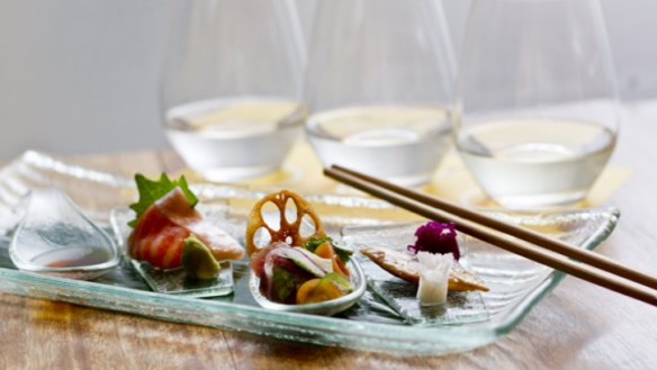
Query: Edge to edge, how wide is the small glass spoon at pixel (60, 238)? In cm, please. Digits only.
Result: 5.2
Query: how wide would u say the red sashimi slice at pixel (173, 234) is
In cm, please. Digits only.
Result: 3.9
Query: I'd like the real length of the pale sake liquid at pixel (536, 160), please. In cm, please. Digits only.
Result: 7.8
